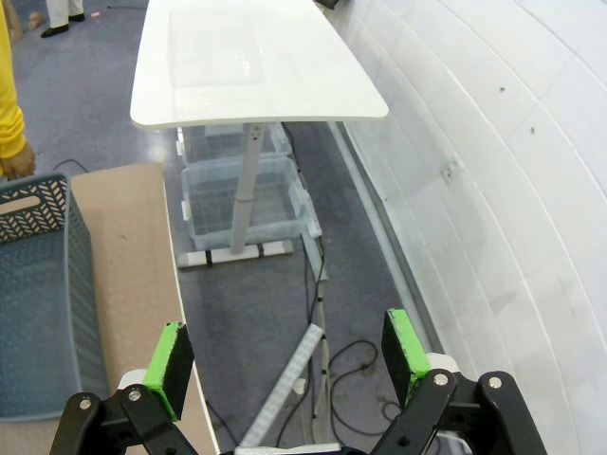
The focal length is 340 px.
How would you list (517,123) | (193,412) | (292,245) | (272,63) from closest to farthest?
(193,412), (272,63), (517,123), (292,245)

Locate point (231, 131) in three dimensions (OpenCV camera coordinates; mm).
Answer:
(-390, -565, 1793)

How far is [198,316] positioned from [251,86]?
928 millimetres

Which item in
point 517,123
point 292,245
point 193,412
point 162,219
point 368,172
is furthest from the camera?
point 368,172

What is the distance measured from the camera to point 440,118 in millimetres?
1223

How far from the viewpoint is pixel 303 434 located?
115.1 cm

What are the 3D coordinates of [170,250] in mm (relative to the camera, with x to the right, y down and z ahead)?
(-196, 23, 482)

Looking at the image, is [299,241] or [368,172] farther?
[368,172]

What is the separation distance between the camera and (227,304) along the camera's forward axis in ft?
4.453

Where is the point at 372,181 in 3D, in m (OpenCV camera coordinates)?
(0.360, -0.281, 1.773)

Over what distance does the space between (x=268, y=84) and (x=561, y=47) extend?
82.3cm

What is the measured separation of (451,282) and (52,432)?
1362mm

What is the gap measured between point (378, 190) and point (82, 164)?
61.33 inches

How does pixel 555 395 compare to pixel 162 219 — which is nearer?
pixel 162 219

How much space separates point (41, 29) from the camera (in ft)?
6.790

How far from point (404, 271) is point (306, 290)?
474mm

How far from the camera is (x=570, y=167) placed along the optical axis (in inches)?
29.08

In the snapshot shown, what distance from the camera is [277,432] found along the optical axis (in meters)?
1.135

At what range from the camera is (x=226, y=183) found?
157.3cm

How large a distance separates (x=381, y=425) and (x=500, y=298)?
680 mm

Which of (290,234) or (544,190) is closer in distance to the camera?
(544,190)

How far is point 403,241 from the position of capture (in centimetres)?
159.8

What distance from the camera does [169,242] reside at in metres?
0.488
